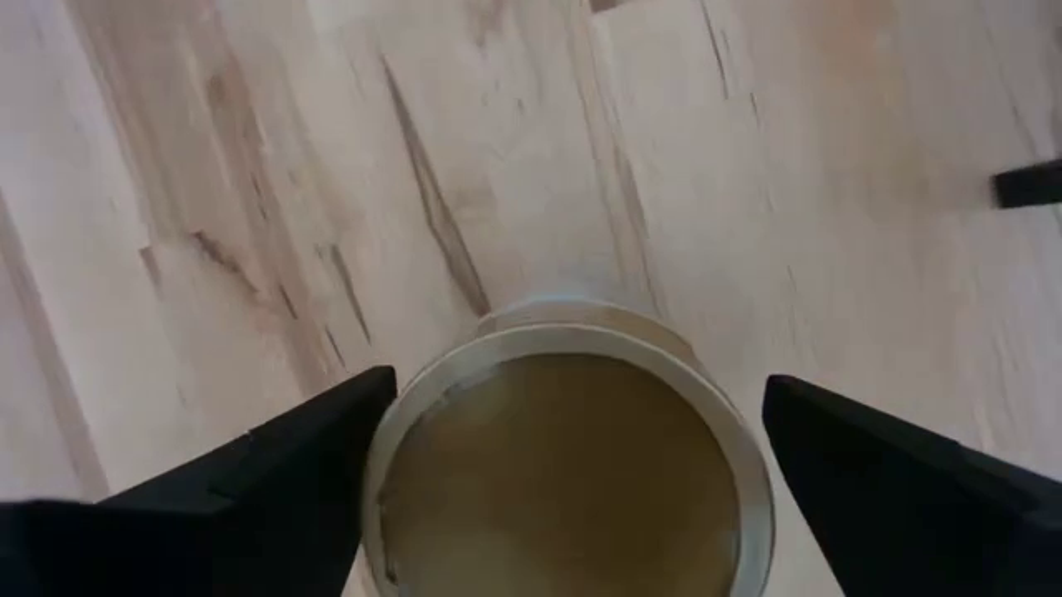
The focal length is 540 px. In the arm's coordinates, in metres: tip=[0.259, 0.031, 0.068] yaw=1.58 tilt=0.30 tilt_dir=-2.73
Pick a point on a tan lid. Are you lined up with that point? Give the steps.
Tan lid: at (561, 473)
Where the gripper would land: (584, 394)
Gap right in the picture ≈ -0.003 m
Gap up in the picture ≈ -0.002 m
Picture right, in the arm's axes = (cos(yaw), sin(yaw)) = (cos(1.58), sin(1.58)) = (-0.009, 1.000)
Picture up, in the arm's axes = (-sin(yaw), cos(yaw)) = (-1.000, -0.009)
Move = gap right * picture right + gap up * picture up = -0.003 * (-0.009, 1.000) + (-0.002) * (-1.000, -0.009) = (0.002, -0.003) m
New position = tip + move = (0.259, 0.031) + (0.002, -0.003) = (0.261, 0.028) m
Length of the move = sqrt(0.002^2 + (-0.003)^2) = 0.004 m
Lined up (within 0.02 m)? 0.004 < 0.02, so yes
